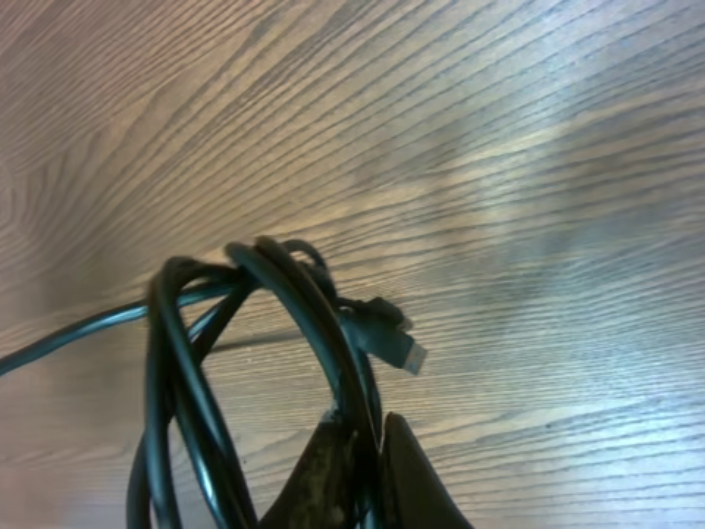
Which is further into the scene, the spot at pixel <685, 196> or the spot at pixel <328, 390>? the spot at pixel <328, 390>
Depth reading at the spot at pixel <602, 196> (inches)? Round it. roughly 9 in
The spot at pixel <288, 78> or the spot at pixel <432, 492>: which one is farther away from the camera? the spot at pixel <288, 78>
Relative to the camera, is the spot at pixel <595, 284> nearer than the spot at pixel <275, 316>? Return a boolean. true
Say how far the spot at pixel <432, 492> is from the spot at pixel <288, 78>. (in inches) Round it. roughly 11 in
